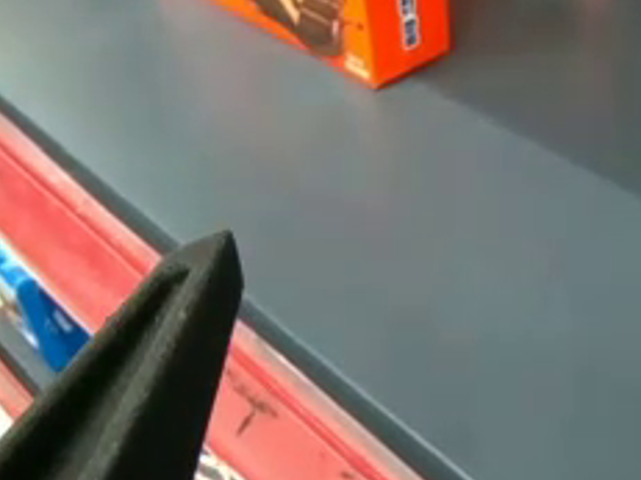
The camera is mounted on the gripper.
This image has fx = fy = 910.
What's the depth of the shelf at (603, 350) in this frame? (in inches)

approximately 10.9 in

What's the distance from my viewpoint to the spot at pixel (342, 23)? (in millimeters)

approximately 394 mm

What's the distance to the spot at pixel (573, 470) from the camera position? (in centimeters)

approximately 24.6 cm

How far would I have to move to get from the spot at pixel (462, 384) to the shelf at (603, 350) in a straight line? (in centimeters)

approximately 4.6 cm

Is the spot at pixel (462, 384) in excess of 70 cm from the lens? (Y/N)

N

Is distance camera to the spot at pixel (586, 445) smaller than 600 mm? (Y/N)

Y

